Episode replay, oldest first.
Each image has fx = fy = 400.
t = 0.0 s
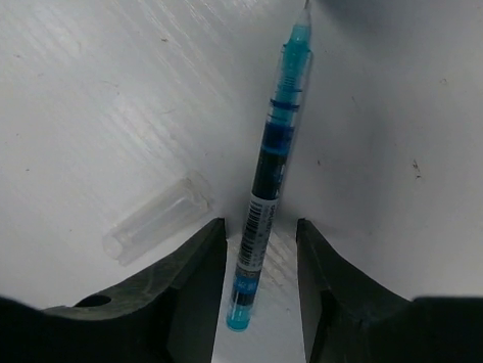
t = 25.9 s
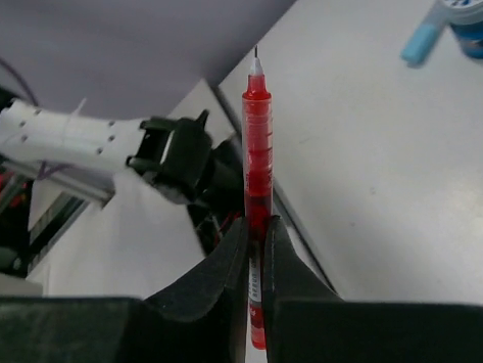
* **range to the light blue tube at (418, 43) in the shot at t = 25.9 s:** 42 cm
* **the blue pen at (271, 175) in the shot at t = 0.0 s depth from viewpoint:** 14 cm
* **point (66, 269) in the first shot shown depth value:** 17 cm
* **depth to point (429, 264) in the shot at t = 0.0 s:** 15 cm
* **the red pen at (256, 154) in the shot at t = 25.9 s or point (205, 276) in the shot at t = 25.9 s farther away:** the red pen at (256, 154) in the shot at t = 25.9 s
